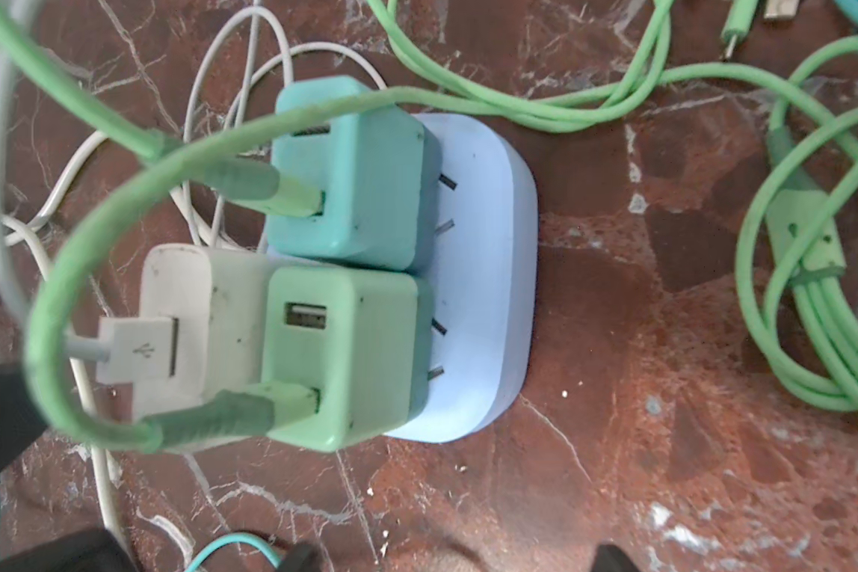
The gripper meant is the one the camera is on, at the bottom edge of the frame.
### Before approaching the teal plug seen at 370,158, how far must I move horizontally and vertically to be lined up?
left 0.017 m, then up 0.057 m

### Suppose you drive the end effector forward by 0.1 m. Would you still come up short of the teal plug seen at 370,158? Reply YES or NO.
NO

